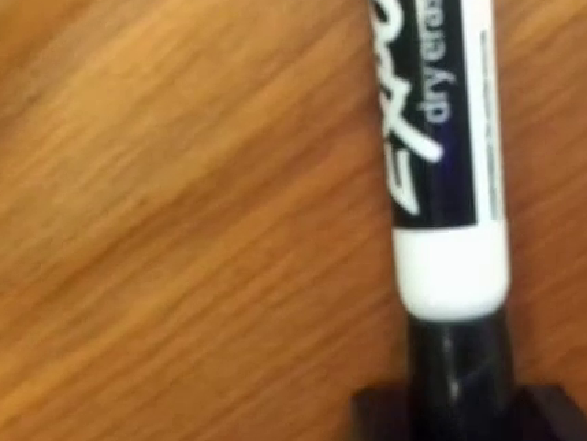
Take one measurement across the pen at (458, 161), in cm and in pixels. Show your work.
Actual size ≈ 1.8 cm
Edges: (384, 166), (500, 159)
Size in the image = √((500 - 384)² + (166 - 159)²) = 116 px
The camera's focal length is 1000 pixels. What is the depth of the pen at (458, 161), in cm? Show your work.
Depth = focal length × actual size / size in the image = 1000 × 1.8 / 116 = 15.5 cm
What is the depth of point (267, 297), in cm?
17.2
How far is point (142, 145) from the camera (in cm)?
16.7
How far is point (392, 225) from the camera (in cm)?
16.8
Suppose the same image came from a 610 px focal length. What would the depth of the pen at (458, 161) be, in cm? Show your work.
Depth = focal length × actual size / size in the image = 610 × 1.8 / 116 = 9.5 cm
